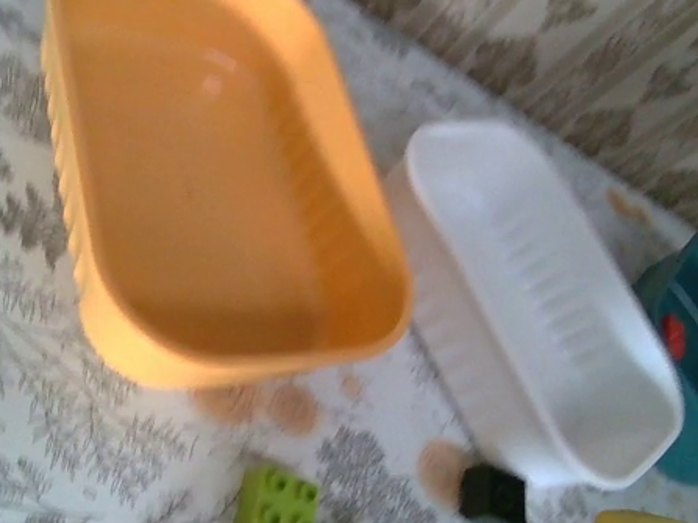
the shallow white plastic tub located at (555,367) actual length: 9 inches.
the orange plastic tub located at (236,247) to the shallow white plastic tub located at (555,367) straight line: 11 inches.
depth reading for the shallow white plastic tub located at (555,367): 18 inches.
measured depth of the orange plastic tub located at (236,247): 13 inches.
